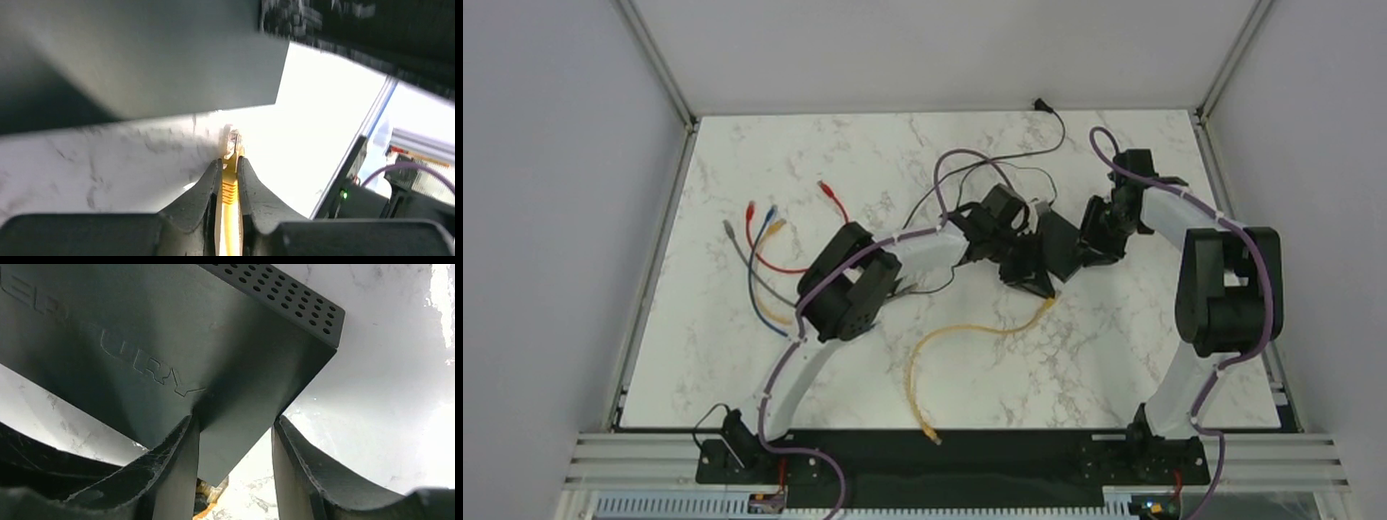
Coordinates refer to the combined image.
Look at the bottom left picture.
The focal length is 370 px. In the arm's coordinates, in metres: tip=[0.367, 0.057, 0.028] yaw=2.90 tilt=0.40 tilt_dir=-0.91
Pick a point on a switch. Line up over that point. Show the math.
Switch: pixel (127, 315)
Going straight down, the gripper lands at: (234, 423)
Error right in the image ≈ -0.038 m
Error up in the image ≈ 0.045 m
Image right, in the arm's axes = (cos(yaw), sin(yaw)) = (cos(2.90), sin(2.90)) = (-0.971, 0.239)
Image up, in the arm's axes = (-sin(yaw), cos(yaw)) = (-0.239, -0.971)
Move = error right · image right + error up · image up = -0.038 · (-0.971, 0.239) + 0.045 · (-0.239, -0.971) = (0.026, -0.053) m
New position = tip + move = (0.367, 0.057) + (0.026, -0.053) = (0.393, 0.004) m
Length of the move = √(0.026² + (-0.053)²) = 0.059 m
Already lined up (within 0.02 m)? 0.059 ≥ 0.02, so no
